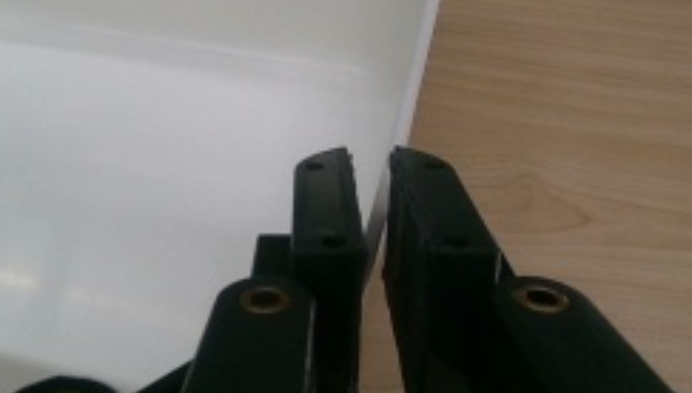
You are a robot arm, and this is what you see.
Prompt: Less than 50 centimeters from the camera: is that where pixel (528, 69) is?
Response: Yes

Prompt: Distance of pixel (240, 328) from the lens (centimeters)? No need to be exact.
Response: Approximately 7 centimeters

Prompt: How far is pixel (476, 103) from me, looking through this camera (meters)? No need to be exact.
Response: Approximately 0.26 meters

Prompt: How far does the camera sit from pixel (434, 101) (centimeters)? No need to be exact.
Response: Approximately 26 centimeters

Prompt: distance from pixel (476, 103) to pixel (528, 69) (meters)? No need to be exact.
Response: Approximately 0.03 meters

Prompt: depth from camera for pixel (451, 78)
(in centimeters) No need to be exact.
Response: Approximately 27 centimeters

